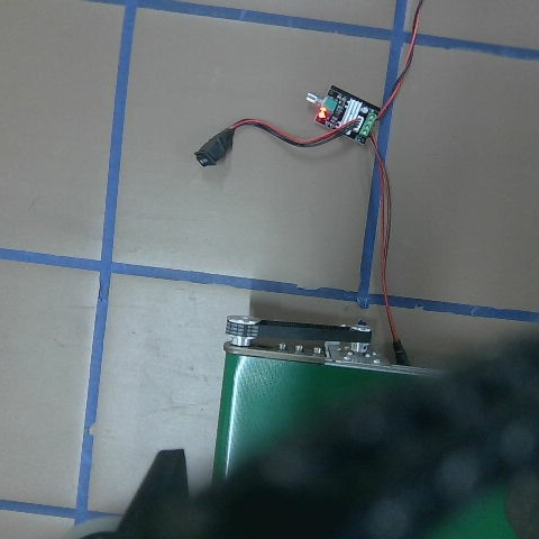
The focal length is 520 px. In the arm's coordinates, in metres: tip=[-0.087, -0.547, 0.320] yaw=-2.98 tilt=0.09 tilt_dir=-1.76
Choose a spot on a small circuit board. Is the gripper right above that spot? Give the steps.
Small circuit board: pixel (340, 107)
Where the gripper would land: (341, 458)
Gap right in the image ≈ 0.035 m
Gap up in the image ≈ 0.195 m
Image right, in the arm's axes = (cos(yaw), sin(yaw)) = (cos(-2.98), sin(-2.98)) = (-0.987, -0.161)
Image up, in the arm's axes = (-sin(yaw), cos(yaw)) = (0.161, -0.987)
Move = gap right × image right + gap up × image up = 0.035 × (-0.987, -0.161) + 0.195 × (0.161, -0.987) = (-0.003, -0.198) m
Target = tip + move = (-0.087, -0.547) + (-0.003, -0.198) = (-0.090, -0.745) m
Distance to move = √((-0.003)² + (-0.198)²) = 0.198 m
Lined up (within 0.02 m)? 0.198 ≥ 0.02, so no
